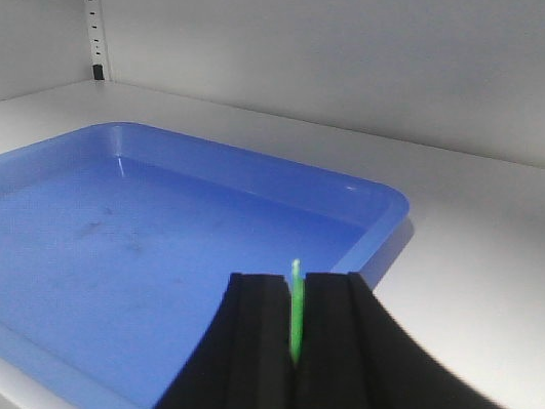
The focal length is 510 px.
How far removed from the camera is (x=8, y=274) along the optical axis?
0.333 m

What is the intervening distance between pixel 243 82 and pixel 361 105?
169 millimetres

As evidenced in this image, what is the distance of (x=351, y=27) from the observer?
0.544 m

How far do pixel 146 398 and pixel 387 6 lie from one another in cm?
43.6

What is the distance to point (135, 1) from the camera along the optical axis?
70.3cm

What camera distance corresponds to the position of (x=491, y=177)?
467 millimetres

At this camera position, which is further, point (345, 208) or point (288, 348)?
point (345, 208)

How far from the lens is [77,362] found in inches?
10.50

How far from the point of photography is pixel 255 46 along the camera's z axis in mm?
624

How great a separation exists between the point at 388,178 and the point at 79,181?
0.276 m

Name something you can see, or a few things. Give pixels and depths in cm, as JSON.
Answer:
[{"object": "green spoon", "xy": [296, 301], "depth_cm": 10.4}]

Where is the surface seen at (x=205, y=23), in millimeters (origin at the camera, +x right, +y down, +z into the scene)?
(-86, -236, 652)

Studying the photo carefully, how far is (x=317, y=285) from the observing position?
4.39 inches

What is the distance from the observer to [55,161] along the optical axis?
462 mm

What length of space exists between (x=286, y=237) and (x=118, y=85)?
1.633 ft

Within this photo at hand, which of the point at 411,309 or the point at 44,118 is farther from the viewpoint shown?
the point at 44,118

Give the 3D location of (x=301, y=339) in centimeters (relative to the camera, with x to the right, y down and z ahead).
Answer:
(0.5, 2.5, 9.4)

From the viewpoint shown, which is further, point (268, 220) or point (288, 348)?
point (268, 220)
